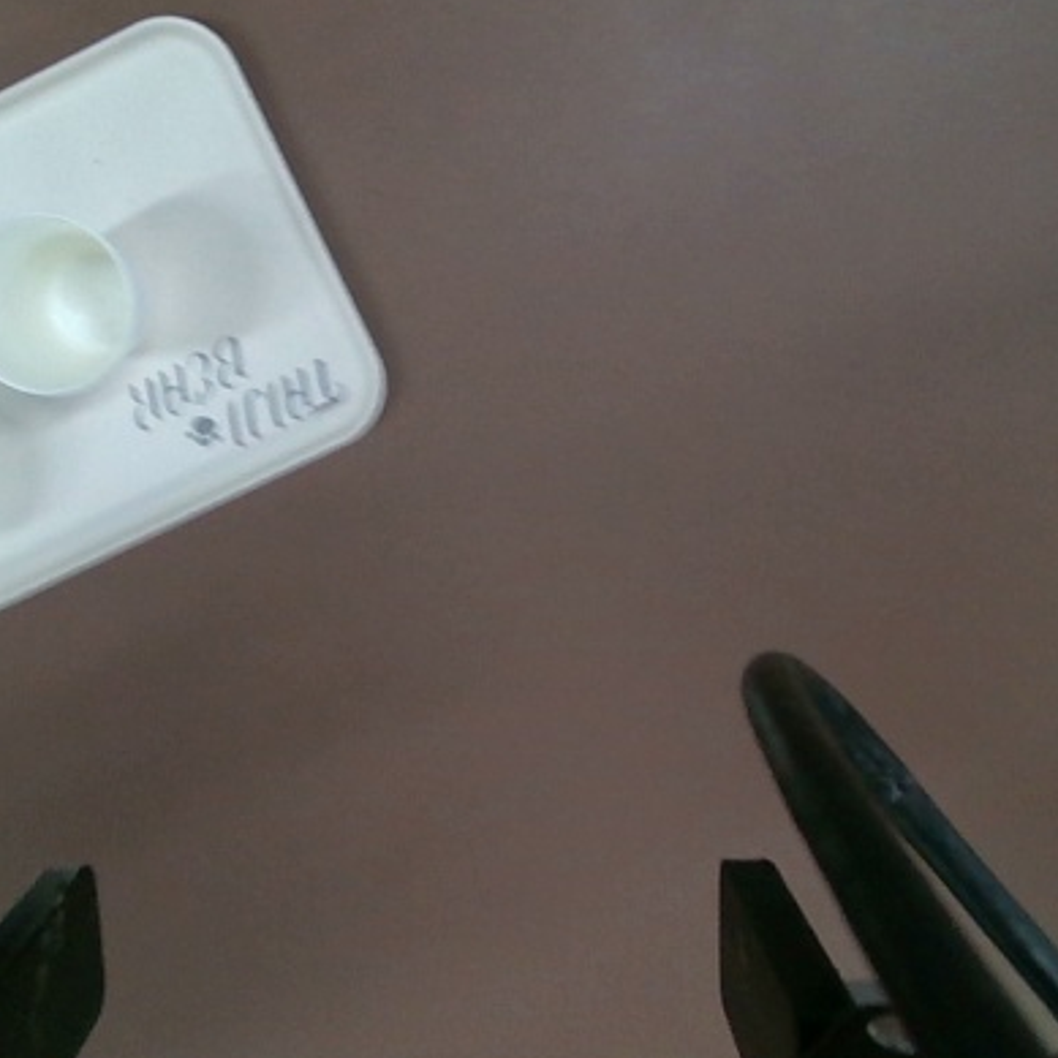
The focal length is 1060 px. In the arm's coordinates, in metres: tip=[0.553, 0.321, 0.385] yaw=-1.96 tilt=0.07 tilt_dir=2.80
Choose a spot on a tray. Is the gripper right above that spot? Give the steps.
Tray: at (189, 137)
Going straight down, the gripper lands at: (446, 472)
Gap right in the image ≈ -0.122 m
Gap up in the image ≈ 0.166 m
Image right, in the arm's axes = (cos(yaw), sin(yaw)) = (cos(-1.96), sin(-1.96)) = (-0.379, -0.925)
Image up, in the arm's axes = (-sin(yaw), cos(yaw)) = (0.925, -0.379)
Move = gap right × image right + gap up × image up = -0.122 × (-0.379, -0.925) + 0.166 × (0.925, -0.379) = (0.200, 0.050) m
New position = tip + move = (0.553, 0.321) + (0.200, 0.050) = (0.753, 0.371) m
Distance to move = √(0.200² + 0.050²) = 0.206 m
Lined up (within 0.02 m)? 0.206 ≥ 0.02, so no
